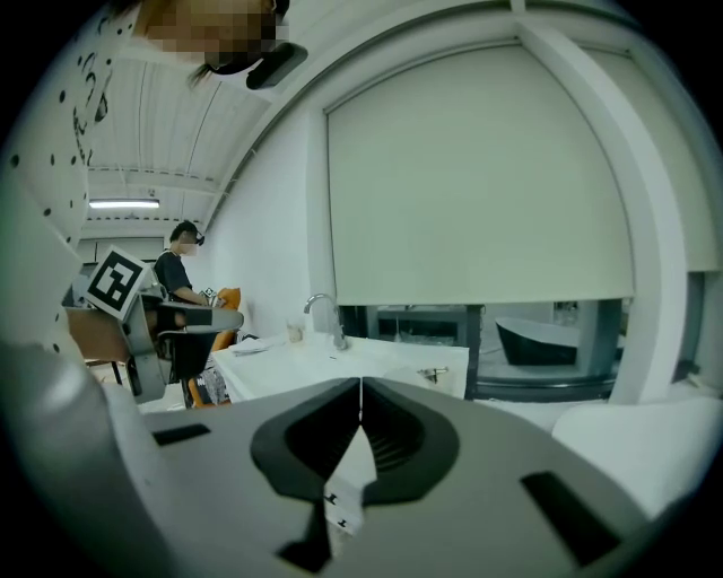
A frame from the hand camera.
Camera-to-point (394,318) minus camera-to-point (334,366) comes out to 804 mm.
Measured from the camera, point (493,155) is 517 mm away.
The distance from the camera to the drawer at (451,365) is 466 mm.
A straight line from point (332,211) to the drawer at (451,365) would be 1039 mm long.
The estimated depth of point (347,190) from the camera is 958 mm.
